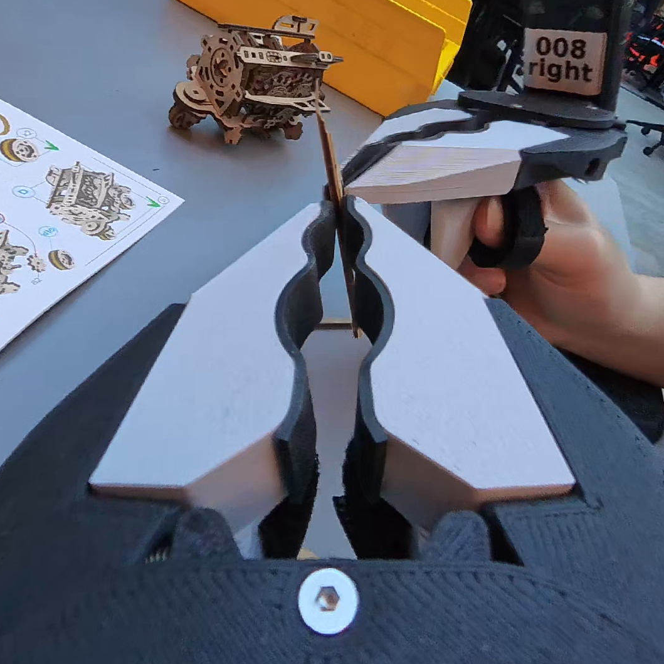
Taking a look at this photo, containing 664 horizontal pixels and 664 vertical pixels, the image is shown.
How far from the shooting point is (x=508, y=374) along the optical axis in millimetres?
81

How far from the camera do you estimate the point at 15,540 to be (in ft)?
0.214

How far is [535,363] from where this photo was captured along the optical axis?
0.083 m

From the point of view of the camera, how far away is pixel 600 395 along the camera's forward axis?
78mm

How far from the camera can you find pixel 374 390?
0.262 ft

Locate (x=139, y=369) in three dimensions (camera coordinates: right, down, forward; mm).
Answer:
(-31, 5, 84)

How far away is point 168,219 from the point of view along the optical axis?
28.4 centimetres

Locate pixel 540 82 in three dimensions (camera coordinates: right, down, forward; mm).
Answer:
(107, -130, 238)

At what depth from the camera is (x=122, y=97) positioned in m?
0.337

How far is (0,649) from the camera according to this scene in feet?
0.177

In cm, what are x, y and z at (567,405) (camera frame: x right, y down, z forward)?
(3.5, 1.0, 7.7)

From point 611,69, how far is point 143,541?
0.260m

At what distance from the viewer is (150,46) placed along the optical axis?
395 millimetres

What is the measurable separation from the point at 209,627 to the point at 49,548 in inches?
0.93

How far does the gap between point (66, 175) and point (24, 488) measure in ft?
0.836
